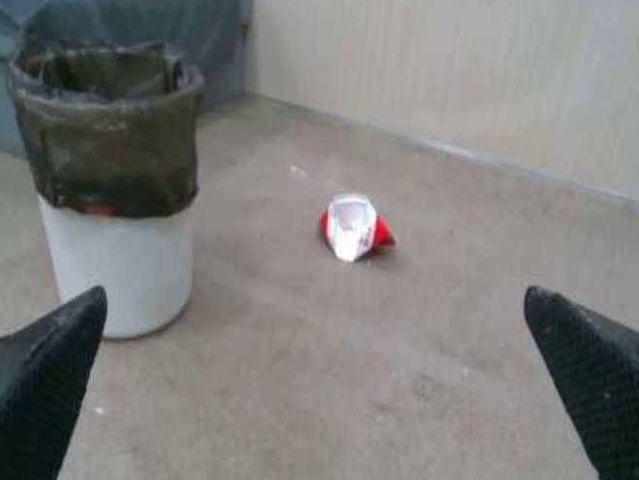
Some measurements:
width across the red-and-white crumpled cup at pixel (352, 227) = 103 millimeters.
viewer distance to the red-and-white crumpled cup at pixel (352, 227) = 865 millimeters.
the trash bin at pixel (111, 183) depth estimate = 528 millimeters.
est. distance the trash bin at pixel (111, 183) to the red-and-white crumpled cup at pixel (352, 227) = 467 millimeters.
